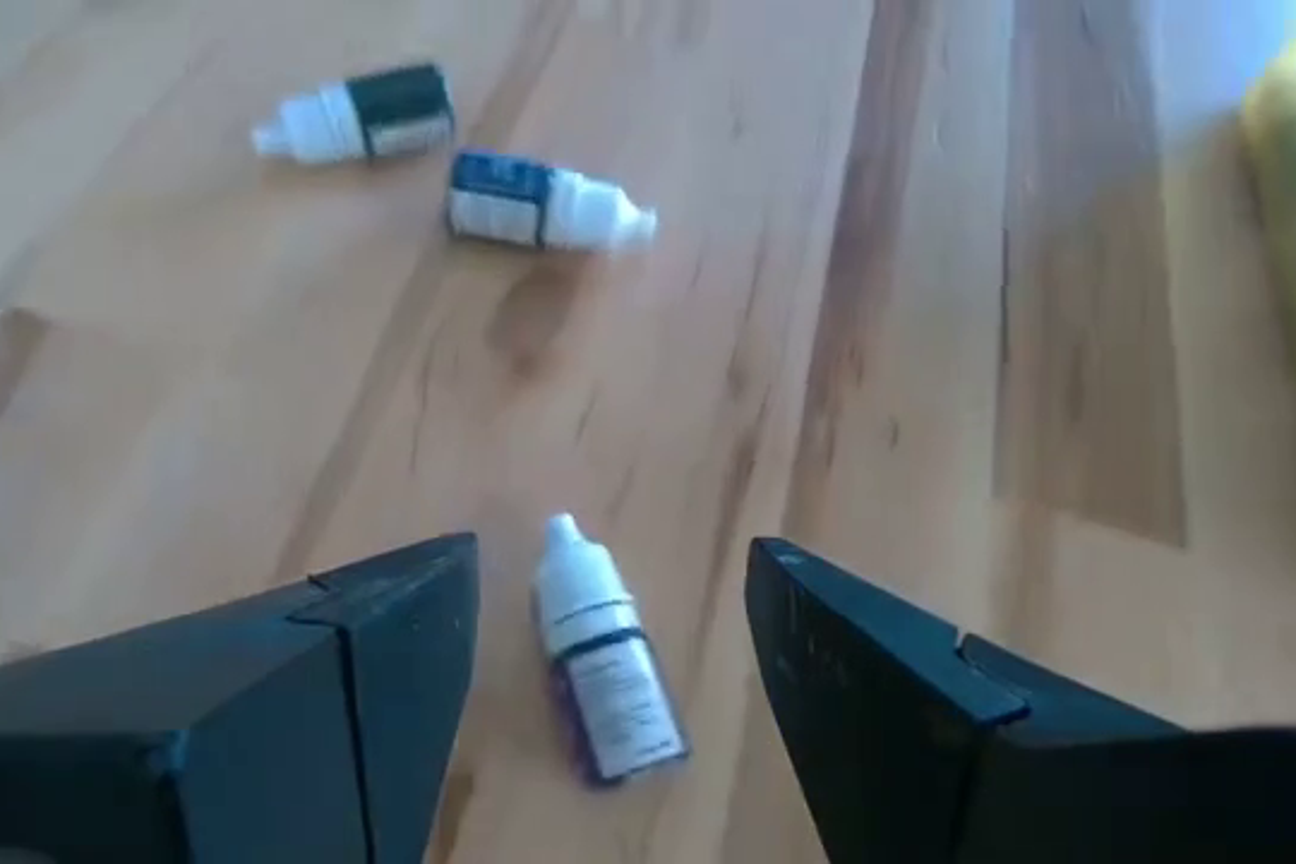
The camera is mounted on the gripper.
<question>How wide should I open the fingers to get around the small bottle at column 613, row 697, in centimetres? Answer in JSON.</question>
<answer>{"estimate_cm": 1.7}</answer>
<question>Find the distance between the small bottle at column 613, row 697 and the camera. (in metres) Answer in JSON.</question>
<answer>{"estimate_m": 0.128}</answer>
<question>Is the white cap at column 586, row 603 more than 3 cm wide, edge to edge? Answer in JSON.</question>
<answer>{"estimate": false}</answer>
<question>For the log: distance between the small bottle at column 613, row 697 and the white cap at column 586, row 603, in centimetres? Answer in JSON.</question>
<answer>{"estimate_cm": 1.6}</answer>
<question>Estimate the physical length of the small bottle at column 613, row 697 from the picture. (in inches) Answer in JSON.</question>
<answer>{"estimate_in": 1.8}</answer>
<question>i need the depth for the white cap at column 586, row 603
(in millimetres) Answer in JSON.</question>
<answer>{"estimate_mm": 135}</answer>
